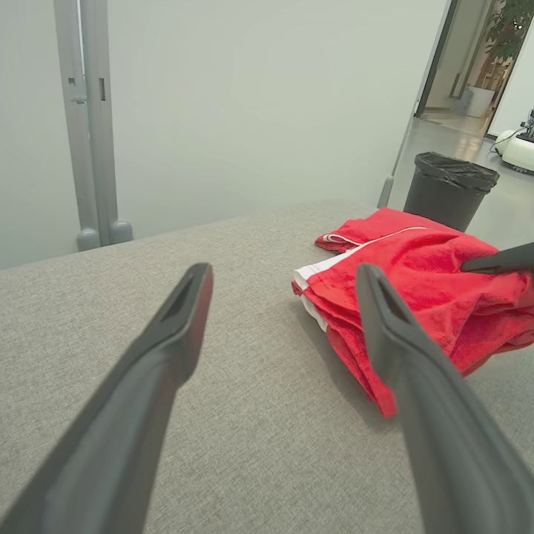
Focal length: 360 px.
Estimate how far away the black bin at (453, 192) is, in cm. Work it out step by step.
True size ≈ 23.8 cm
Opposite edges: (412, 178), (481, 202)
Size in the image = √((481 - 412)² + (202 - 178)²) = 73 px
Distance from the camera = focal length · true size / size in the image = 360 · 23.8 / 73 = 117.4 cm
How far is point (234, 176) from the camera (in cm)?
85.3
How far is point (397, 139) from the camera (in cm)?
122.4
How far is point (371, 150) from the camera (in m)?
1.164
